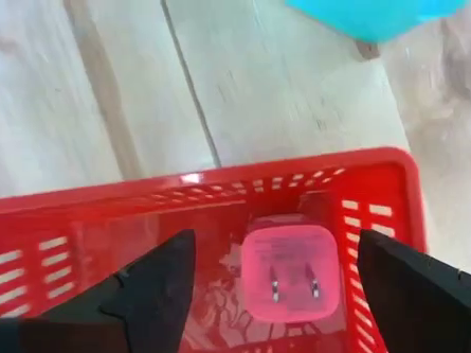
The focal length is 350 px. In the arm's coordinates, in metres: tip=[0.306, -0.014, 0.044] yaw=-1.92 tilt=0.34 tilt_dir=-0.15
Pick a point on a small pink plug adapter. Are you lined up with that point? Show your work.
Small pink plug adapter: pixel (290, 272)
Spot straight below the gripper: (283, 239)
Error right in the image ≈ 0.002 m
Error up in the image ≈ -0.012 m
Image right, in the arm's axes = (cos(yaw), sin(yaw)) = (cos(-1.92), sin(-1.92)) = (-0.342, -0.940)
Image up, in the arm's axes = (-sin(yaw), cos(yaw)) = (0.940, -0.342)
Move = error right * image right + error up * image up = 0.002 * (-0.342, -0.940) + (-0.012) * (0.940, -0.342) = (-0.012, 0.002) m
New position = tip + move = (0.306, -0.014) + (-0.012, 0.002) = (0.294, -0.012) m
Distance to move = sqrt((-0.012)^2 + 0.002^2) = 0.012 m
Lined up (within 0.02 m)? 0.012 < 0.02, so yes
